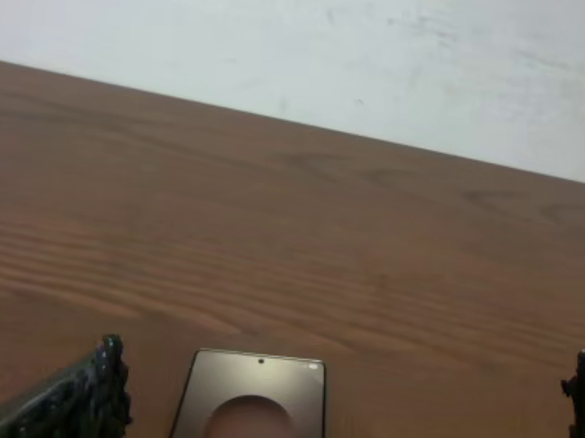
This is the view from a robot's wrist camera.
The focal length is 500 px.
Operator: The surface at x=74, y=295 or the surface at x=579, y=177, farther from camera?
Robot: the surface at x=579, y=177
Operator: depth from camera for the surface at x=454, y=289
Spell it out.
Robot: thirty-nine centimetres
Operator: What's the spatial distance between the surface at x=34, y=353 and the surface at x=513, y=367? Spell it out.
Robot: thirty centimetres
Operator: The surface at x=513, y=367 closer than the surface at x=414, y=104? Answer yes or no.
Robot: yes
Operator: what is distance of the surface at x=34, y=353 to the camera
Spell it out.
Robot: thirty centimetres
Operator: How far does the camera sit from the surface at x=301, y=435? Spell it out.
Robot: twenty-seven centimetres
